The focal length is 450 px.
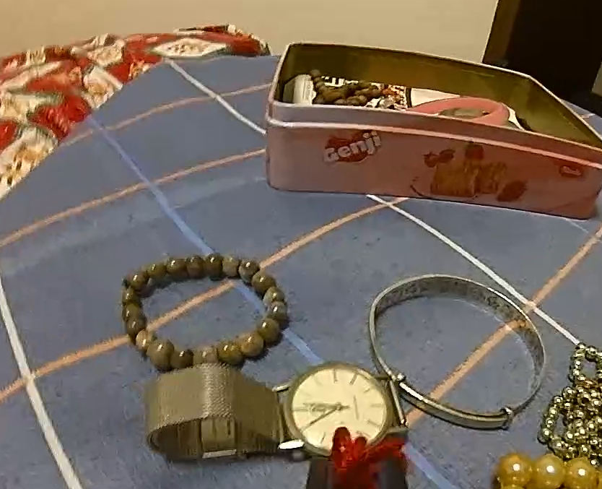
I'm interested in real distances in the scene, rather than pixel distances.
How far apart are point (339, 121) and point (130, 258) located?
4.46 inches

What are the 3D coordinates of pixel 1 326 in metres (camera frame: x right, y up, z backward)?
(-0.120, -0.023, -0.146)

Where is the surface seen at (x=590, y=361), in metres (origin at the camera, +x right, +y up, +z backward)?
(0.116, -0.041, -0.147)

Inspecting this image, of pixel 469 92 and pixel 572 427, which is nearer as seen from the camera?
pixel 572 427

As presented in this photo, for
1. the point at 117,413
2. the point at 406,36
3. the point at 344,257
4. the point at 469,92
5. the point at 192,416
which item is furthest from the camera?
the point at 406,36

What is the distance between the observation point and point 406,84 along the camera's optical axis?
0.339 m

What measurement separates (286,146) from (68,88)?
29.1 cm

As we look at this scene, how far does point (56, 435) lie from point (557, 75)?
3263 millimetres

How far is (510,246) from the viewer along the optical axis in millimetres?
202

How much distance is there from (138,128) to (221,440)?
0.766 ft

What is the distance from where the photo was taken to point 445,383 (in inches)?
5.51

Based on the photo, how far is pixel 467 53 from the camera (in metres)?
1.278

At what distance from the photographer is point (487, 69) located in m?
0.321

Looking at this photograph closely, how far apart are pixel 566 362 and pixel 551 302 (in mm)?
34

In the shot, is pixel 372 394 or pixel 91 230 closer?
pixel 372 394

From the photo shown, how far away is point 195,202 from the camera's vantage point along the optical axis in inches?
8.56

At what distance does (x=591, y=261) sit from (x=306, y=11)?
4.436ft

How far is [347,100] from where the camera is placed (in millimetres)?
285

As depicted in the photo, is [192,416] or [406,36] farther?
[406,36]

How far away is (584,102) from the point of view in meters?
2.610

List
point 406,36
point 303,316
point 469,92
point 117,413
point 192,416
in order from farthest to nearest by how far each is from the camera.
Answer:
point 406,36 → point 469,92 → point 303,316 → point 117,413 → point 192,416

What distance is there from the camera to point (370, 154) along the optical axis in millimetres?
218

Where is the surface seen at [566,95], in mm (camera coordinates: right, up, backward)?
(1772, 1166, -2616)
